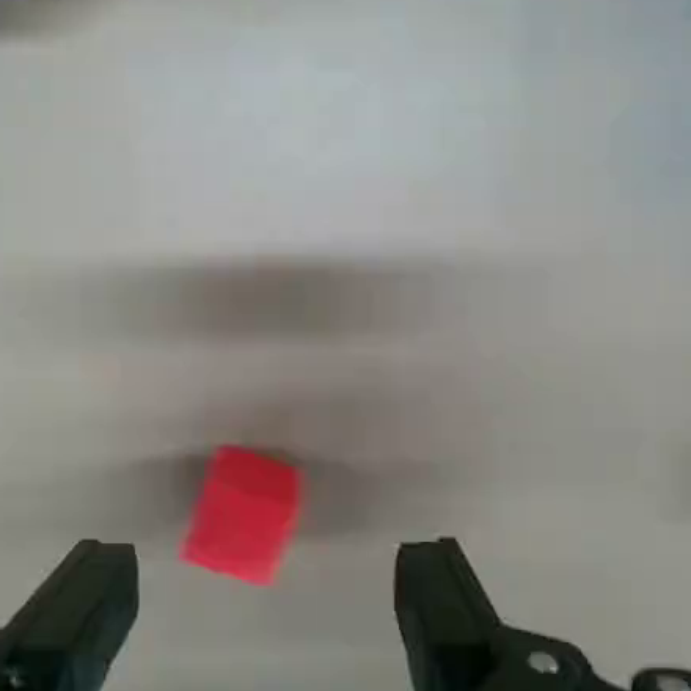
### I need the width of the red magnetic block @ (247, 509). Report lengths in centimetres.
3.4 centimetres, roughly.

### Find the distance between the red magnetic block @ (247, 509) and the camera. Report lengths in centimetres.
It's about 21.3 centimetres away.

